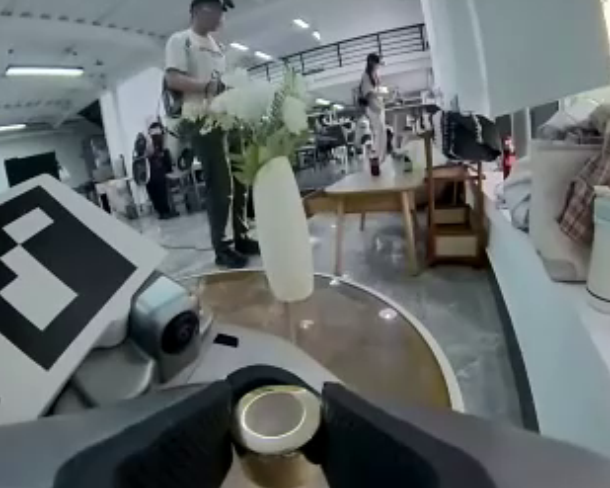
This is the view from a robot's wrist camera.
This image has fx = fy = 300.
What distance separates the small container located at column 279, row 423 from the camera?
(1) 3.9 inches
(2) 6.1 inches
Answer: 1
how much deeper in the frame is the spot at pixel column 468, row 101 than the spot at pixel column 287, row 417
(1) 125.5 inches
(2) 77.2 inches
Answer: 2
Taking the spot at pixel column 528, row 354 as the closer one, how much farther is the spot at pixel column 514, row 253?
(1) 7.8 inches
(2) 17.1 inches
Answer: 1
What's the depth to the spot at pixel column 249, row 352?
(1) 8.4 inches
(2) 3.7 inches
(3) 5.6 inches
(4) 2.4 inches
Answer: 3
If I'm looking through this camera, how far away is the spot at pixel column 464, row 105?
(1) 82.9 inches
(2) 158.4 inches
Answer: 1
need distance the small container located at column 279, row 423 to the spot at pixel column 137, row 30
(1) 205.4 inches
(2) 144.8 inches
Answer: 1
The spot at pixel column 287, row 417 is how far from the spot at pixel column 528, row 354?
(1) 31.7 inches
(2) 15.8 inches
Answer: 1
